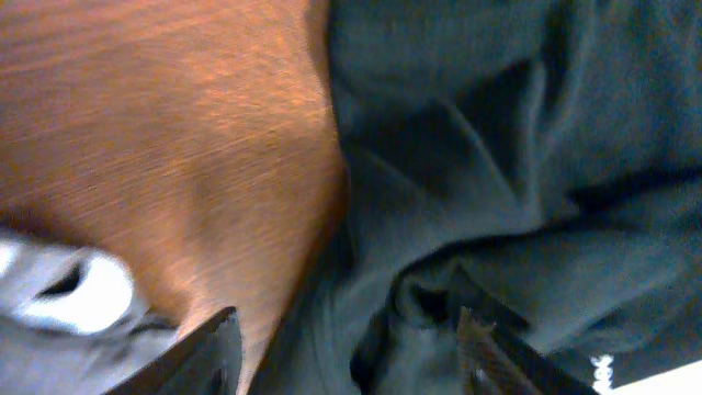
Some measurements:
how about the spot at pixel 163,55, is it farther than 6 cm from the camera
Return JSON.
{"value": true}
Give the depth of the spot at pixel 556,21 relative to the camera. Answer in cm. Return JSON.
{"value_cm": 18.4}
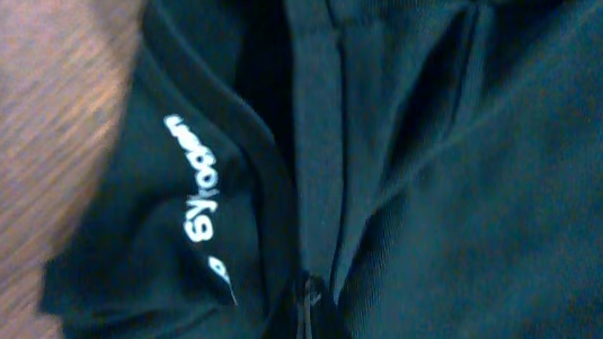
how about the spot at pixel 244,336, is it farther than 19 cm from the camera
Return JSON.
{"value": false}
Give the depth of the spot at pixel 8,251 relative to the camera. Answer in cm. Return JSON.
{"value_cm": 13.7}
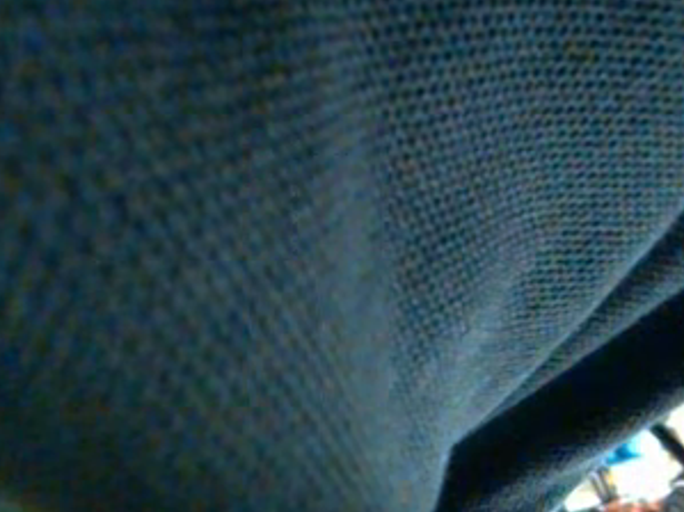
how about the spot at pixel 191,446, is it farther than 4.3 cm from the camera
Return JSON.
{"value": true}
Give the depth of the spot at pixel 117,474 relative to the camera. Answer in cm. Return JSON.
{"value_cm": 6.1}
